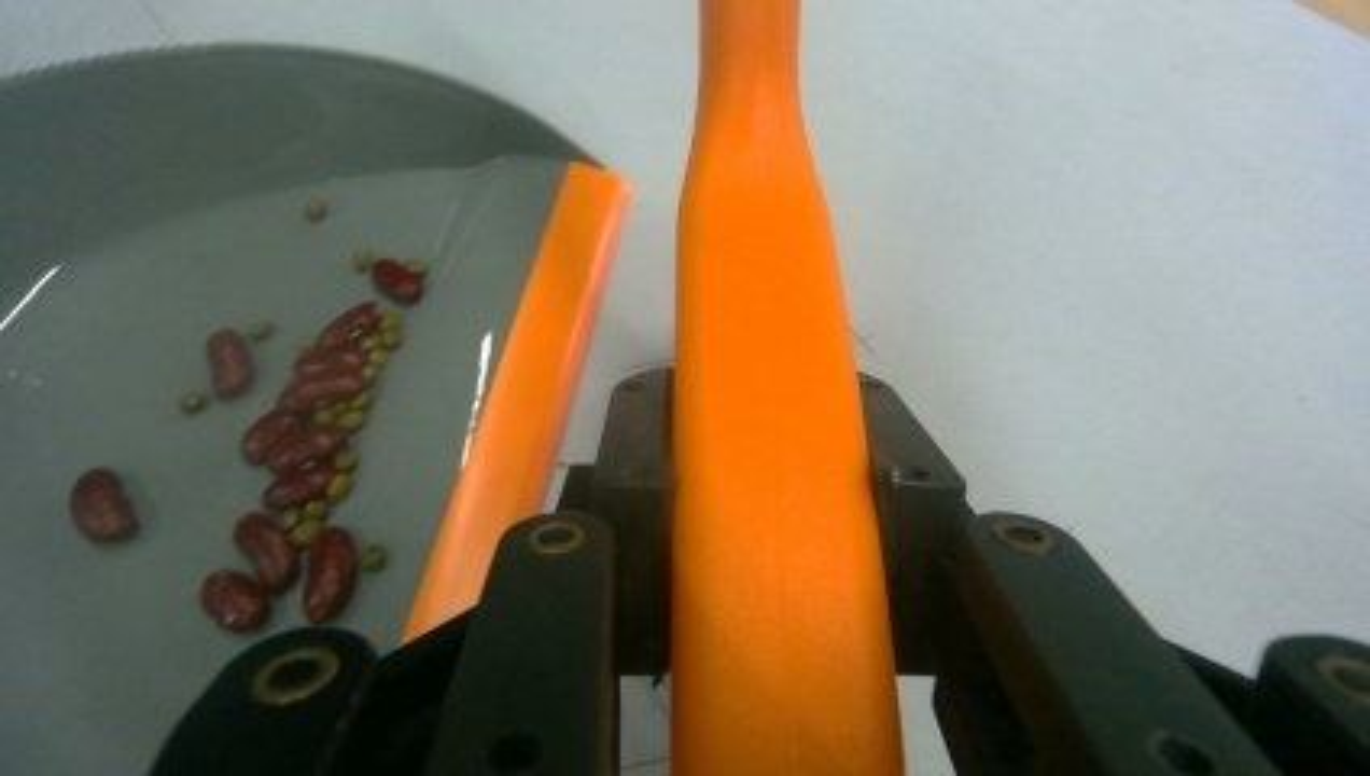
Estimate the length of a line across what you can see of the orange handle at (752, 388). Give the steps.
Actual span ≈ 2.2 cm
Edges: (676, 388), (857, 388)
Span in the image = 857 − 676 = 181 px
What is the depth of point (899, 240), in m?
0.18
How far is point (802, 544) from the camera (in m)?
0.08
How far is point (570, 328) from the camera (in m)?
0.16
